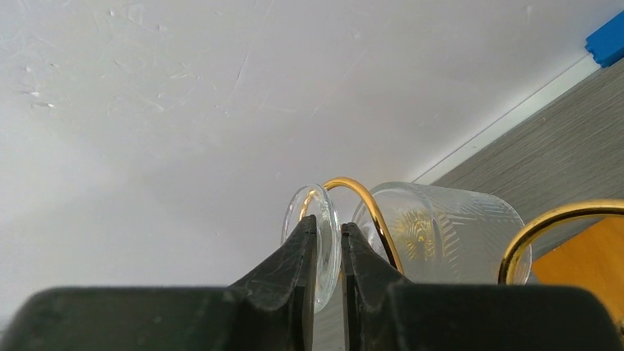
Ignoring sideways offset, the blue block is ahead of the fingertips along the gripper's pointing direction by 25 cm.
For alignment with the blue block, the direction of travel is right.
